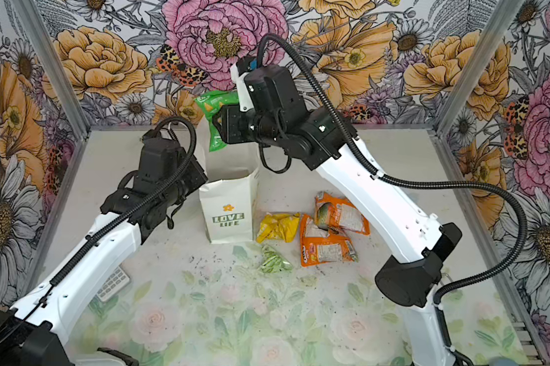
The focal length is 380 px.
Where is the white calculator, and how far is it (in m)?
(119, 278), 0.896 m
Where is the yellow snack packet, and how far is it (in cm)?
(273, 226), 89.5 cm
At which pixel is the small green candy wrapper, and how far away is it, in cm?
(271, 261), 89.3 cm
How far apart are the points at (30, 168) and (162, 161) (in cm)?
56.4
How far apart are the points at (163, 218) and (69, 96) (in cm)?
72.5
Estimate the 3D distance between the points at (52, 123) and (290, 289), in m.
0.819
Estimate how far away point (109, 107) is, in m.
1.217
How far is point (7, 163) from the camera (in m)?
0.889
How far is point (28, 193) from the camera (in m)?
0.975
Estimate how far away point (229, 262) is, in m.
0.938
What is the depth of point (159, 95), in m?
1.181
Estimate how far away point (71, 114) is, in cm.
120.5
